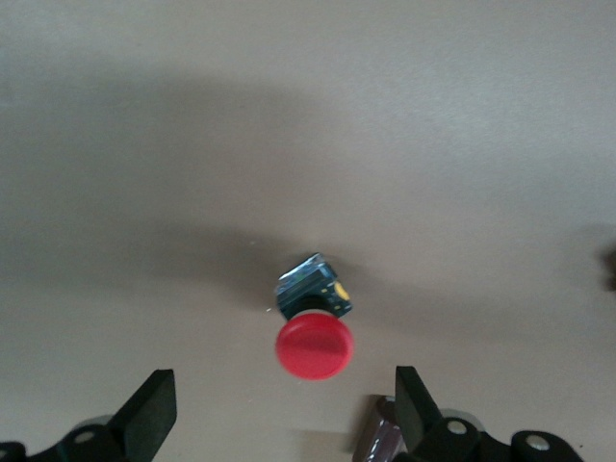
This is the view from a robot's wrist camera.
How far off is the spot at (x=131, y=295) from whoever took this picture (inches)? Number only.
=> 9.9
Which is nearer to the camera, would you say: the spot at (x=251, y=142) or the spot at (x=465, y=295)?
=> spot at (x=251, y=142)
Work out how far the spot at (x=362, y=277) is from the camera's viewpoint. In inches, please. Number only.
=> 10.0
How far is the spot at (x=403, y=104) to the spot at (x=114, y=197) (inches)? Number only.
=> 7.2
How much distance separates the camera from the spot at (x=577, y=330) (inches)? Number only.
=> 10.9
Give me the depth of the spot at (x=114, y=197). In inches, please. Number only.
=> 9.0
